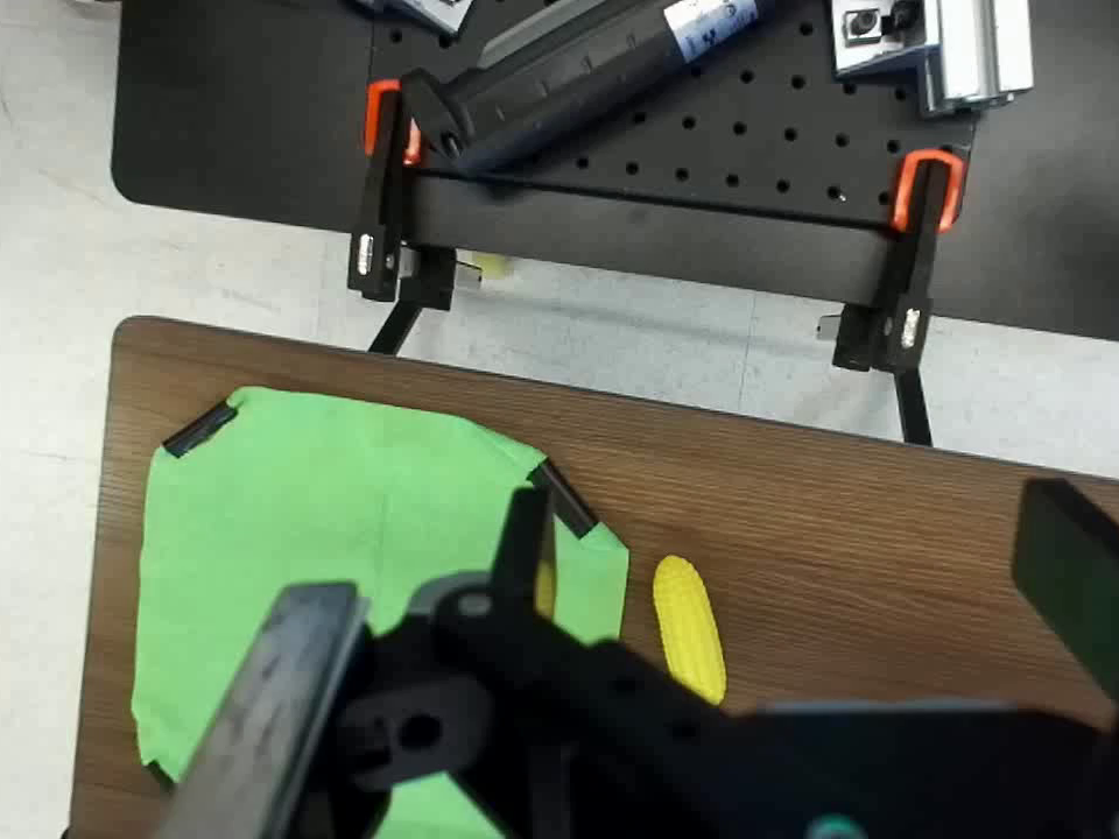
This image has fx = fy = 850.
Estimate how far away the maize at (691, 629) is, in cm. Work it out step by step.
True size: about 3.4 cm
Endpoints: (658, 637), (717, 624)
Size in the image = sqrt((717 - 658)^2 + (637 - 624)^2) = 60 px
Depth = focal length * true size / size in the image = 850 * 3.4 / 60 = 48.2 cm
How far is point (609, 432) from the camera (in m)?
0.51
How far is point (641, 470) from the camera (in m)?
0.51
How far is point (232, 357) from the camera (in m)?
0.53
